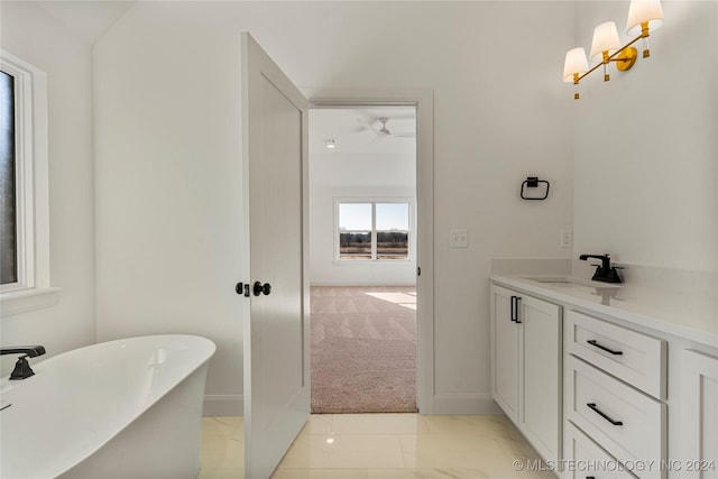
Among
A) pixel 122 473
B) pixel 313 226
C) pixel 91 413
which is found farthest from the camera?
pixel 313 226

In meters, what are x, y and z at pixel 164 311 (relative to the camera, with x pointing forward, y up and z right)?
(2.16, -0.46, -1.24)

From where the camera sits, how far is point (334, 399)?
7.76 ft

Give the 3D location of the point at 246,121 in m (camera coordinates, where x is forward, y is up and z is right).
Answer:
(1.41, 0.49, -0.47)

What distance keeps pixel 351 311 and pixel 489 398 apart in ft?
9.85

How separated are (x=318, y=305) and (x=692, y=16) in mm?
4948

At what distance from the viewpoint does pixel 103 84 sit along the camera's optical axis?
2.10 metres

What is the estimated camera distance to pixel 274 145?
170 cm

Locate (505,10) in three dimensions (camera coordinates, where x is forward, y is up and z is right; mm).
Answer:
(2168, 1456, 932)

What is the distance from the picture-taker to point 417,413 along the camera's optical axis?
222cm

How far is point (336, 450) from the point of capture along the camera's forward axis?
6.05 feet

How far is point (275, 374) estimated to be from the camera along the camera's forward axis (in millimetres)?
1692

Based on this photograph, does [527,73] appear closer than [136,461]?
No

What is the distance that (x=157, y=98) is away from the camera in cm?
211

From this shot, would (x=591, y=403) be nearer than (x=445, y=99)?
Yes

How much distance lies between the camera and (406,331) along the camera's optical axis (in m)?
4.01

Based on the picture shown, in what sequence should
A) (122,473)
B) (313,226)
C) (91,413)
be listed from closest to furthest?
(122,473) < (91,413) < (313,226)

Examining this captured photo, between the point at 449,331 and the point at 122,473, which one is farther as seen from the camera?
the point at 449,331

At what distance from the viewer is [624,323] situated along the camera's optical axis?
44.3 inches

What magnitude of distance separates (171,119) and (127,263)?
939 millimetres

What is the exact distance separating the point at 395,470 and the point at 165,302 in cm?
166

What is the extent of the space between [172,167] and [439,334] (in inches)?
78.6

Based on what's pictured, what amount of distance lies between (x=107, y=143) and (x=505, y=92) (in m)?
2.53
